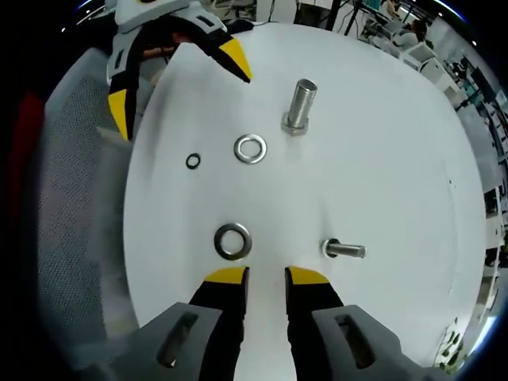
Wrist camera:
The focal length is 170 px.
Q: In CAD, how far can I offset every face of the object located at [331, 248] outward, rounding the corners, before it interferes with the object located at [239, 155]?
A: around 4.1in
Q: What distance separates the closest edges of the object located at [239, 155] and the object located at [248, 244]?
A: around 2.4in
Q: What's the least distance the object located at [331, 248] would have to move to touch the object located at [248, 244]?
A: around 2.7in
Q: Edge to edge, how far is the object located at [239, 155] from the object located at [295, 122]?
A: around 0.9in
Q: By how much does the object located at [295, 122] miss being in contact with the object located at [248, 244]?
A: around 4.2in
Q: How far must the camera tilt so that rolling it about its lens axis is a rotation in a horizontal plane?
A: around 14°
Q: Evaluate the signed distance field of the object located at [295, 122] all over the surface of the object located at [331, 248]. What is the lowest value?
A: around 4.4in
